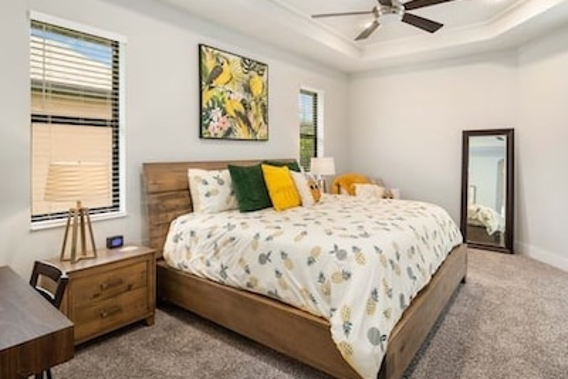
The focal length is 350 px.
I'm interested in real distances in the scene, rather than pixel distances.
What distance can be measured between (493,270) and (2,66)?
15.3ft

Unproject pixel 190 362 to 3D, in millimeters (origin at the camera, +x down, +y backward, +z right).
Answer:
(1060, -2357, -552)

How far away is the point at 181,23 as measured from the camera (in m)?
3.38

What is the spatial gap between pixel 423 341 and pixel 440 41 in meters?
3.74

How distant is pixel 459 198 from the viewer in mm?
4734

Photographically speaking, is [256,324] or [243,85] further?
[243,85]

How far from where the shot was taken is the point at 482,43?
13.2ft

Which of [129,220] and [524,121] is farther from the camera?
[524,121]

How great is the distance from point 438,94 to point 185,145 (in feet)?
12.0

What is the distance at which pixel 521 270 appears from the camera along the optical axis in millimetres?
3622

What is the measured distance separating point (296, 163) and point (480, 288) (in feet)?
7.87

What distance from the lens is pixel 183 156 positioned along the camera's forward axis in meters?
3.55

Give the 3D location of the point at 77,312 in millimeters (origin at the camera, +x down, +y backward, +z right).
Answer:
(762, -2458, -1283)

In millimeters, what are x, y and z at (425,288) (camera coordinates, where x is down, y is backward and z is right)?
(667, -2340, 979)

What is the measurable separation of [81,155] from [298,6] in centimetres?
257

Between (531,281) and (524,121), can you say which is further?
(524,121)

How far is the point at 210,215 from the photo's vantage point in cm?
311

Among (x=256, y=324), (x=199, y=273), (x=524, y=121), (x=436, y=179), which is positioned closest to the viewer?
(x=256, y=324)

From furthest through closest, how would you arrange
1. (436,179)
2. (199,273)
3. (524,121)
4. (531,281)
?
1. (436,179)
2. (524,121)
3. (531,281)
4. (199,273)

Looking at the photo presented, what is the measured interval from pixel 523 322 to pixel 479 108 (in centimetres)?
302

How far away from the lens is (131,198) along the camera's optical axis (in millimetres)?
3175

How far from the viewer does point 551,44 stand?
3.53 metres

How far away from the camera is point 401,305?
197 cm
